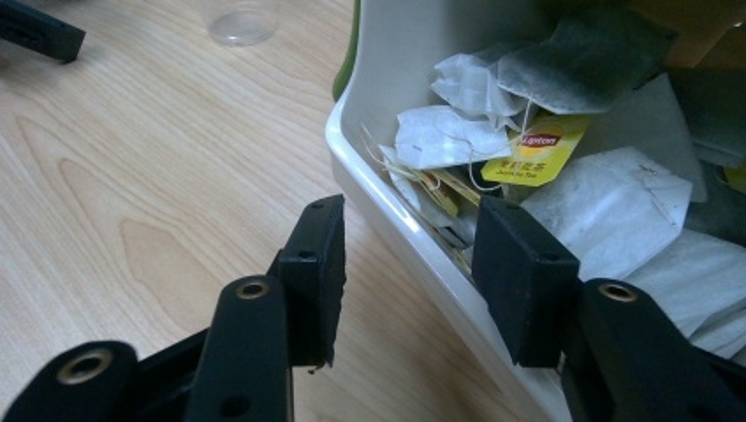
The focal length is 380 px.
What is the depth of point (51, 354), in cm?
14.4
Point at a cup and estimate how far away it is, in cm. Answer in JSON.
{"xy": [240, 20], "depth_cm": 24.5}
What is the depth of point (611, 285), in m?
0.069
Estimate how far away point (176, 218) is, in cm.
18.0
